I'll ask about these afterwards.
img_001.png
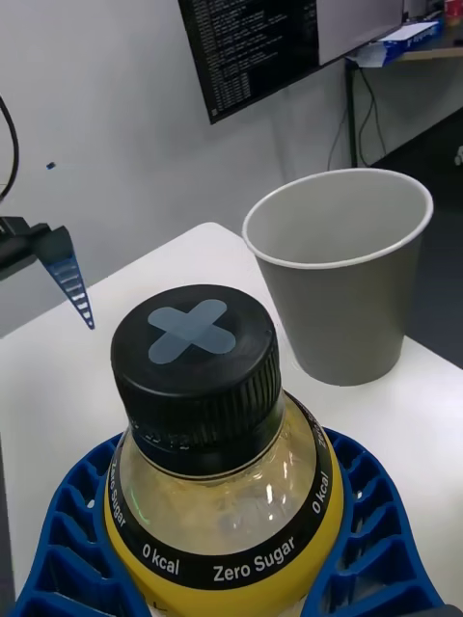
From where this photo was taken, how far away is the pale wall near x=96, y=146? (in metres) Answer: 1.55 m
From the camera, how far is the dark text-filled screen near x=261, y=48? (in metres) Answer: 1.42 m
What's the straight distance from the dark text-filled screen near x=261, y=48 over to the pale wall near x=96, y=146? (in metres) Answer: 0.75 m
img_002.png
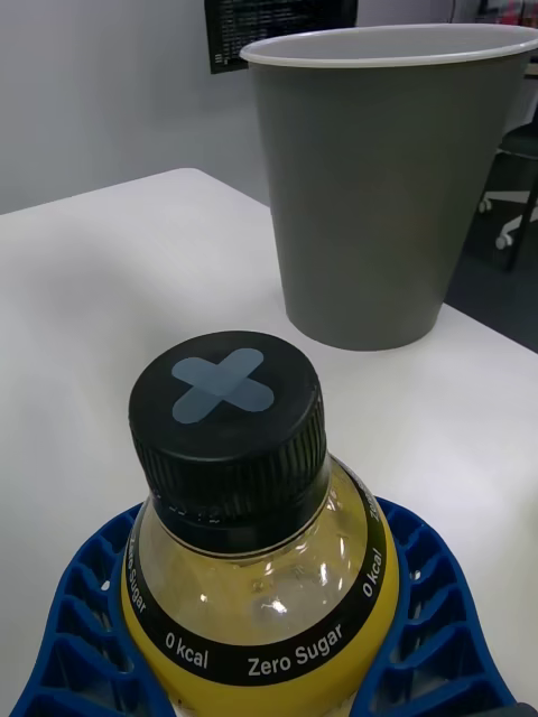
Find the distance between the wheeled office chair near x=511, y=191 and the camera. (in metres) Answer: 2.30 m
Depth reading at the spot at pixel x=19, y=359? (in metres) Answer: 0.43 m
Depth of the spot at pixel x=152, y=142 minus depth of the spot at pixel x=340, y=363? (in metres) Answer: 1.21 m
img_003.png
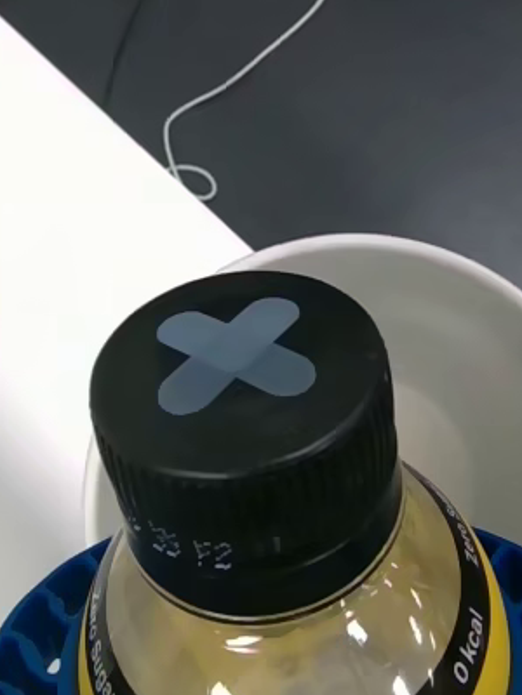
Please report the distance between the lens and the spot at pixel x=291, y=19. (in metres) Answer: 1.42 m
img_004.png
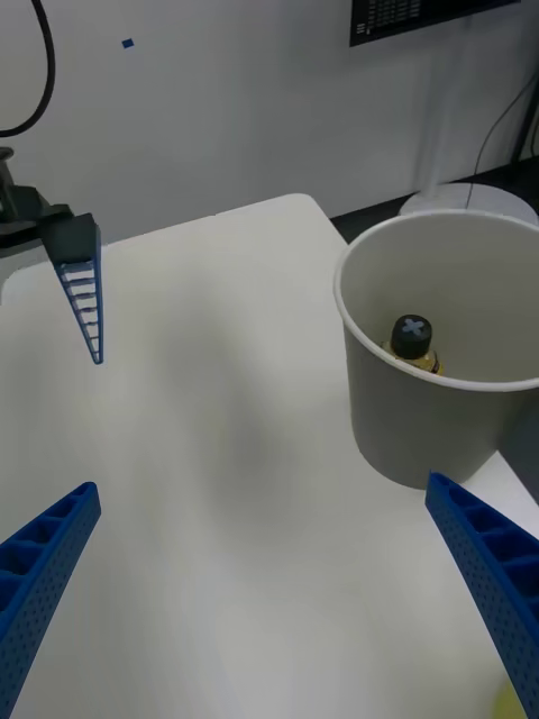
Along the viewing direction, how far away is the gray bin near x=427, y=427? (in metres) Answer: 0.36 m
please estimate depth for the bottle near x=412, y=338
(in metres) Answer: 0.36 m
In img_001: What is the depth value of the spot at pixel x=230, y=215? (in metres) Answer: 2.09 m
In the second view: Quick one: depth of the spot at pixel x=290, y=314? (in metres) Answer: 0.45 m
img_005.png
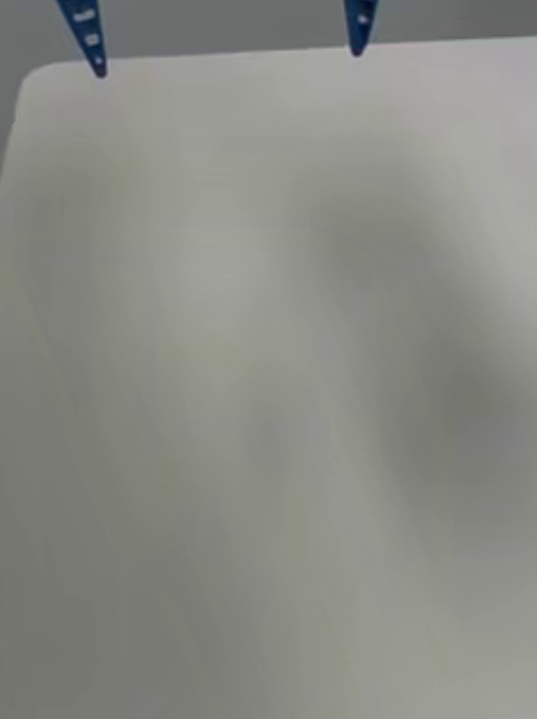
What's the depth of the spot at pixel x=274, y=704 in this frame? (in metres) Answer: 0.43 m
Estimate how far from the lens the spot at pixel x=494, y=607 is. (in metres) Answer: 0.47 m
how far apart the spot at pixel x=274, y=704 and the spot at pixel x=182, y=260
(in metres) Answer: 0.36 m
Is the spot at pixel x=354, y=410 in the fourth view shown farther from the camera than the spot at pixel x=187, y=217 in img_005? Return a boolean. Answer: false
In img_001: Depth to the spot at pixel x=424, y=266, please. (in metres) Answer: 1.73 m
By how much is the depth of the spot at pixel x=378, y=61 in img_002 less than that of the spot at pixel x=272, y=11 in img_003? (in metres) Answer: 1.19 m
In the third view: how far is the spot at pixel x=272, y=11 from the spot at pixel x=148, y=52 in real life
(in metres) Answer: 0.28 m
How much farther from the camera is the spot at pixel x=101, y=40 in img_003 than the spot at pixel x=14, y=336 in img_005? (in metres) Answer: 0.87 m
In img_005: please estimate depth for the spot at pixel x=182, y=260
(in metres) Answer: 0.69 m
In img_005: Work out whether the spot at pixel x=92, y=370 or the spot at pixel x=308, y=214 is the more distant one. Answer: the spot at pixel x=308, y=214
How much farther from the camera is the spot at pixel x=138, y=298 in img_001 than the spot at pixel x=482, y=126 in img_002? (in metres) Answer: 0.55 m
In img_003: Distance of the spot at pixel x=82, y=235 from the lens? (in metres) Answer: 0.56 m
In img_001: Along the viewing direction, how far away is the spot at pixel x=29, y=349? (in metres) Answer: 0.80 m
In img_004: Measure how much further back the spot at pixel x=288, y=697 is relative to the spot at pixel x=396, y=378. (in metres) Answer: 0.06 m
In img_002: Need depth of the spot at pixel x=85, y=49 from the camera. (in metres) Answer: 1.35 m
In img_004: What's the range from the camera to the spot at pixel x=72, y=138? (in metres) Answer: 1.44 m
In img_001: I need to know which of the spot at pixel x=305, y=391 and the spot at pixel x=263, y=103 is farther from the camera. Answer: the spot at pixel x=263, y=103
